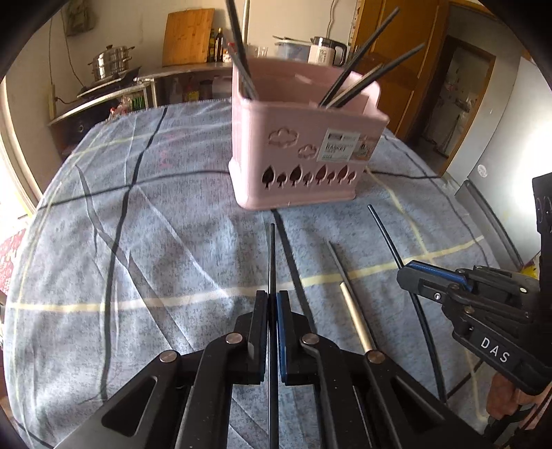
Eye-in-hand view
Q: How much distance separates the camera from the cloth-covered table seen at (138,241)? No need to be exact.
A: approx. 17 centimetres
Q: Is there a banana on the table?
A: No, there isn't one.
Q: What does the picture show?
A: A pink container with dark sticks in it stands on a cloth-covered table, with more thin sticks lying in front and a black gripper reaching in.
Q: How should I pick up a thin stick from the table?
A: Pinch it gently around its middle.
